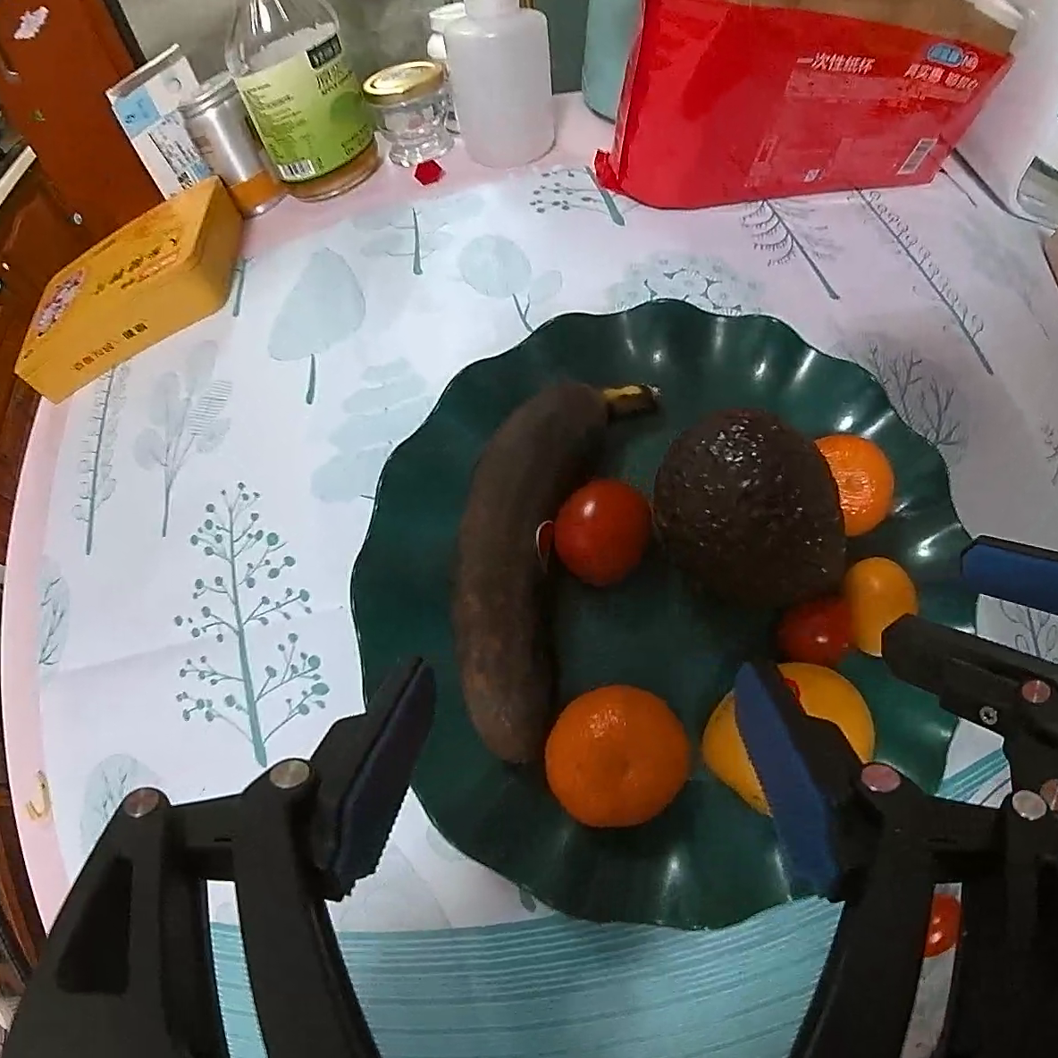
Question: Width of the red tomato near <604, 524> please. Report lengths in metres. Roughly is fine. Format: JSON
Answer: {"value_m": 0.04}

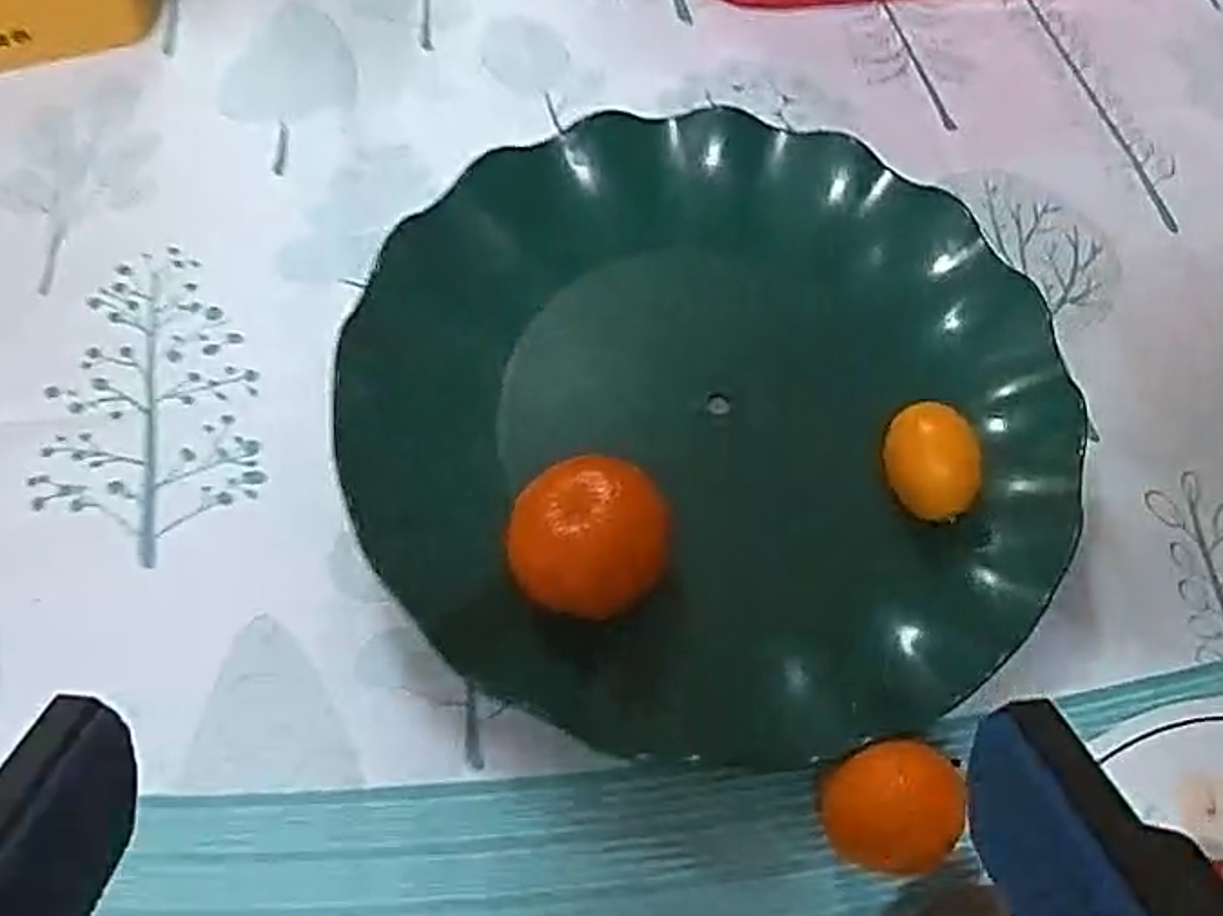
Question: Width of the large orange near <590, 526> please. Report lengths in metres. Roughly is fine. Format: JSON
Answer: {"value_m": 0.04}

